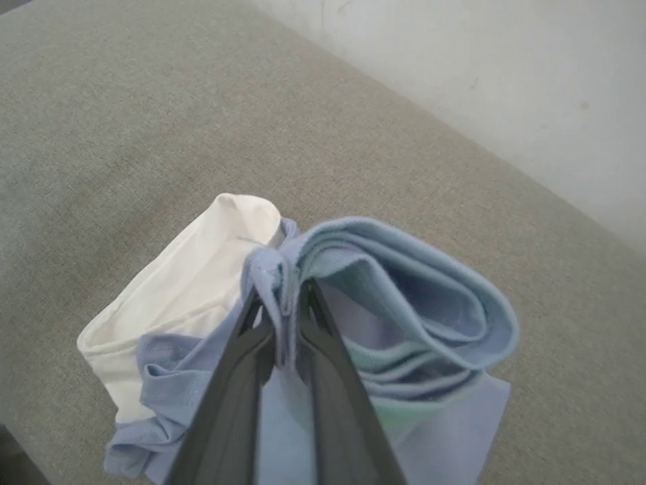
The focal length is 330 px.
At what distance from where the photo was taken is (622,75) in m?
0.38

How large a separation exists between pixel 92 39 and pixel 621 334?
0.62 m

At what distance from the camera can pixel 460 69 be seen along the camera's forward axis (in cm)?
48.1

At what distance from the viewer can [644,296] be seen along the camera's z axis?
34.6 cm

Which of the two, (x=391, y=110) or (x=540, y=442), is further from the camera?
(x=391, y=110)

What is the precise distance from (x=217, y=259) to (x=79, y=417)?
0.14m

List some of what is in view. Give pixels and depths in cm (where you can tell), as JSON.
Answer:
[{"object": "collar", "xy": [186, 282], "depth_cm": 24.0}, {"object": "garment", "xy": [414, 296]}]

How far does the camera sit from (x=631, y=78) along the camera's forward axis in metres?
0.38

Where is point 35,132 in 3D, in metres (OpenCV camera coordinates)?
(-0.268, -0.103, 0.276)

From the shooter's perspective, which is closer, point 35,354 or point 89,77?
point 35,354

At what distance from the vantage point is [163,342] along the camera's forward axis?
21.1 centimetres

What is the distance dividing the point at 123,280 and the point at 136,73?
23.5 centimetres

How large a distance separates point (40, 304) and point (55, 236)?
0.06 metres

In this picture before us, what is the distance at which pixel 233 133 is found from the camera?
0.32 m

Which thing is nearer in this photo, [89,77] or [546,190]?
[89,77]

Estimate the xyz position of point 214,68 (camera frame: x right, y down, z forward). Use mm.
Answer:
(-123, -198, 363)

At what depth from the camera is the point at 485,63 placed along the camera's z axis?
0.46m

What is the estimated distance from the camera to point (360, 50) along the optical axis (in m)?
0.55
